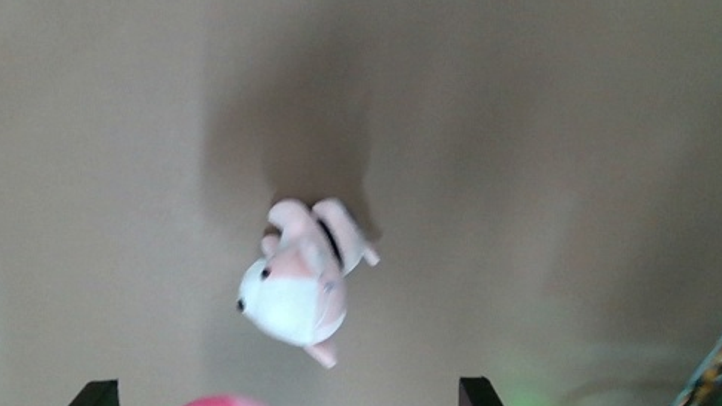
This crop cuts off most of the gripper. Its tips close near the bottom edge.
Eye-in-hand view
How far is the pink toy at (291, 293) in front of your fingers, counting only the direction they point in inches? Number only.
Answer: 16.4
